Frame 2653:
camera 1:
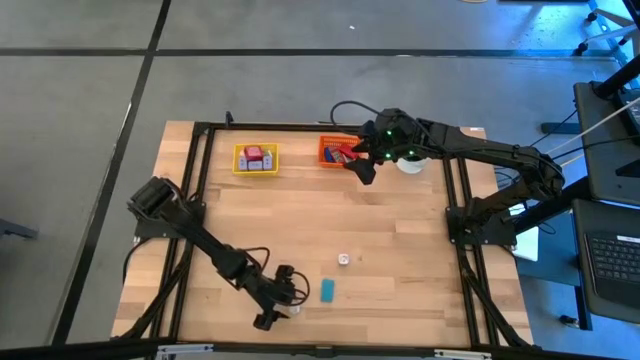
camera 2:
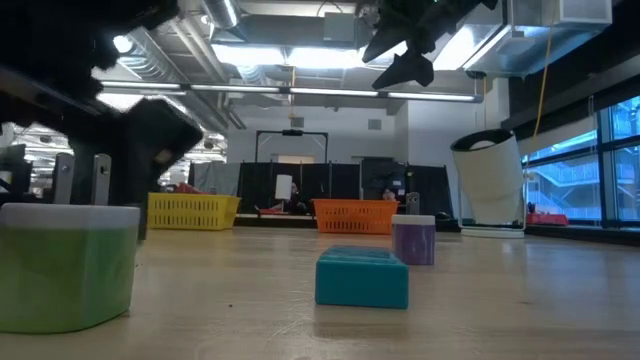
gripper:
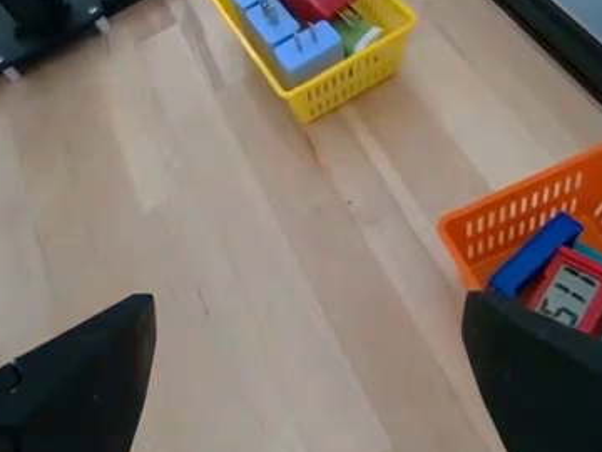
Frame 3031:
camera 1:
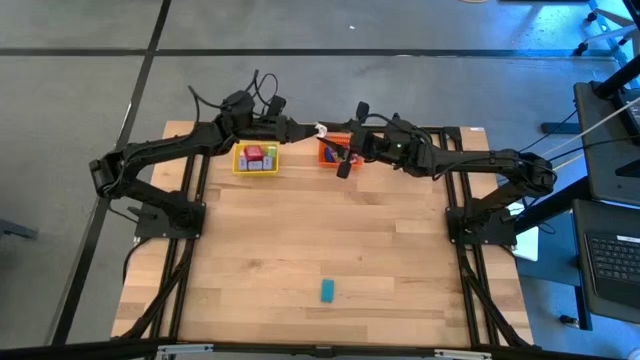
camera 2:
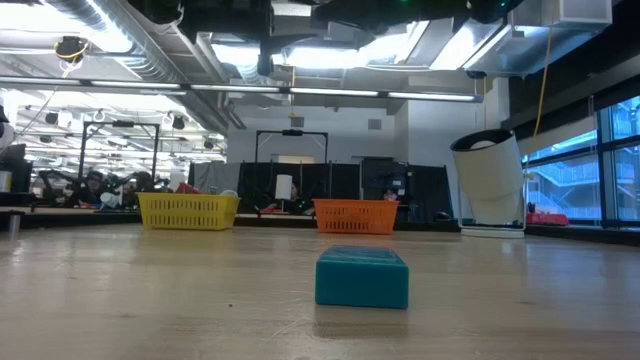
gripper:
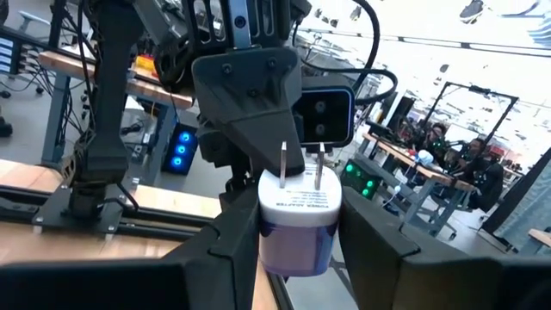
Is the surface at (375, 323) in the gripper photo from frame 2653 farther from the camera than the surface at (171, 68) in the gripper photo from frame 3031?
Yes.

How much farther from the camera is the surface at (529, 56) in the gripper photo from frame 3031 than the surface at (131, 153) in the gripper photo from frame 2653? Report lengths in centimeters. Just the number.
351.9

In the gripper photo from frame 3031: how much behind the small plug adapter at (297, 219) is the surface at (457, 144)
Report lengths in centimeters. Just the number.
342.7

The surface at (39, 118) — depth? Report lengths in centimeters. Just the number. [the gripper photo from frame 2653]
50.8

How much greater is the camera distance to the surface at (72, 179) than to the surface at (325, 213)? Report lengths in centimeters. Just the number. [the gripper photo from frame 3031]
37.5

